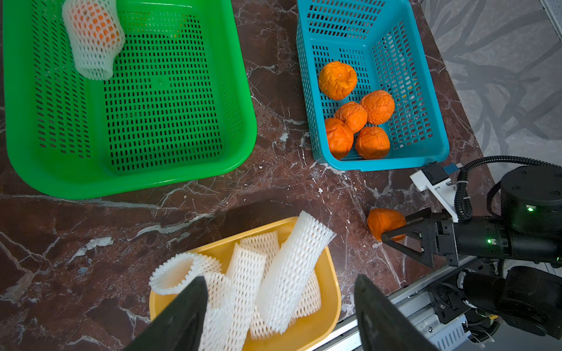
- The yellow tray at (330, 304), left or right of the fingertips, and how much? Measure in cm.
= right 7.7
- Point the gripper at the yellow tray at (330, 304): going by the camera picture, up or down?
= down
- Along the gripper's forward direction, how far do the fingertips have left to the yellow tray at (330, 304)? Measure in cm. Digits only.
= 12.2
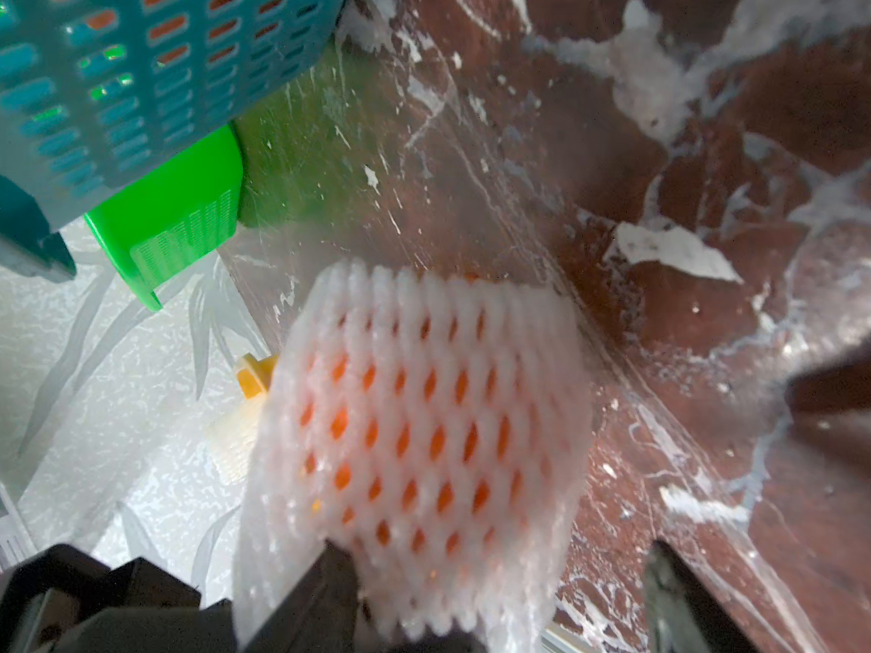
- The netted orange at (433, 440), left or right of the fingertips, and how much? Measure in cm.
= left 1.3
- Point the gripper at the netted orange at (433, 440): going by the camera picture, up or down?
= up
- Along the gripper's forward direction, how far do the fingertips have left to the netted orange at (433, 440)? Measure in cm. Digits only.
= 0.9
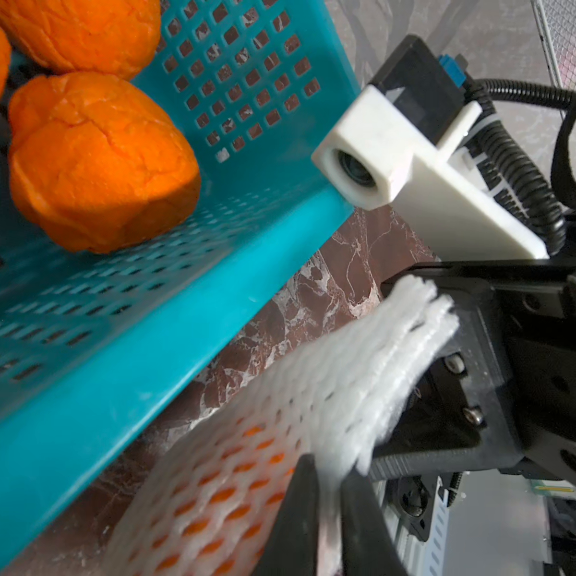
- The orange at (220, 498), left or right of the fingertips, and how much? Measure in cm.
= left 2.9
